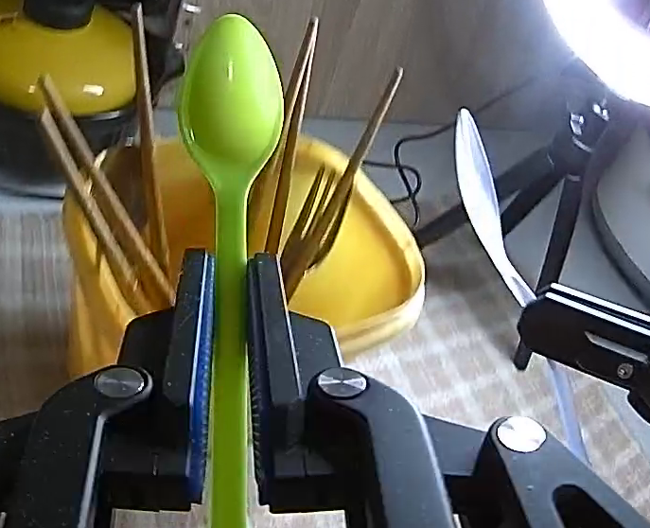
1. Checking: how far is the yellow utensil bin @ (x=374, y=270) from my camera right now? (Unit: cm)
~28.1 centimetres
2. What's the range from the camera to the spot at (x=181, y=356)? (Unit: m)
~0.087 metres
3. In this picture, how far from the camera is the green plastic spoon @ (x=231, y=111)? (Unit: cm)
~12.8 centimetres
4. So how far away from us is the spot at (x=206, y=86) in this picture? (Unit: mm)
~129 millimetres
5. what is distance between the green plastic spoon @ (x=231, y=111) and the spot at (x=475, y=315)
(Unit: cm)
~39.1 centimetres
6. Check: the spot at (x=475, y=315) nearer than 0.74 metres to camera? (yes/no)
yes
